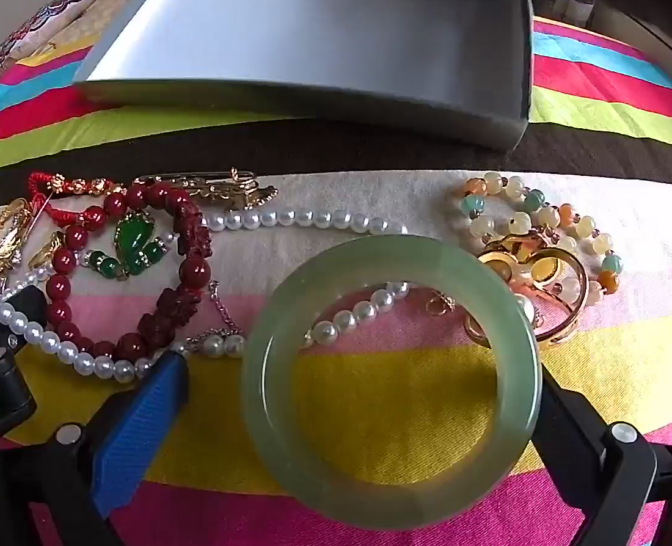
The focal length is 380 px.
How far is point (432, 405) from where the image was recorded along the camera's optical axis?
10.9cm

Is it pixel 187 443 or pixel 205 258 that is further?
pixel 205 258

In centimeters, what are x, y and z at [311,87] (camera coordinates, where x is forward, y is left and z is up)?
(16.0, 1.2, 8.6)

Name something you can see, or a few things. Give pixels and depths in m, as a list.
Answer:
- bed (649, 335): 0.113 m

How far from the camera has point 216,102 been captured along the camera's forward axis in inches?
7.34

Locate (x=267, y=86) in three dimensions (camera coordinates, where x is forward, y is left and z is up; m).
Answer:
(0.165, 0.034, 0.090)

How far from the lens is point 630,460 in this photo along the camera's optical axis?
0.05 metres

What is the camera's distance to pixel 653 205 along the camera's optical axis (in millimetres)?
150

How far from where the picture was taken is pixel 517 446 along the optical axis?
7.7 cm

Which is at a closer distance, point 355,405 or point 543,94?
point 355,405

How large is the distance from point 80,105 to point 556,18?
0.63 m

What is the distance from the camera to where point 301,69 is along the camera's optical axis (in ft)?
0.63

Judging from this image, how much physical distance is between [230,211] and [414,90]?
113 millimetres

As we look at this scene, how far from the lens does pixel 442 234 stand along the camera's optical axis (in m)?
0.14

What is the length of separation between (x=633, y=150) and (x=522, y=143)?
91 mm

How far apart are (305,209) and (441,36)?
141 millimetres

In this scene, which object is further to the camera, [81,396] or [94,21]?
[94,21]

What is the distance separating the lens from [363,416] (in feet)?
0.35
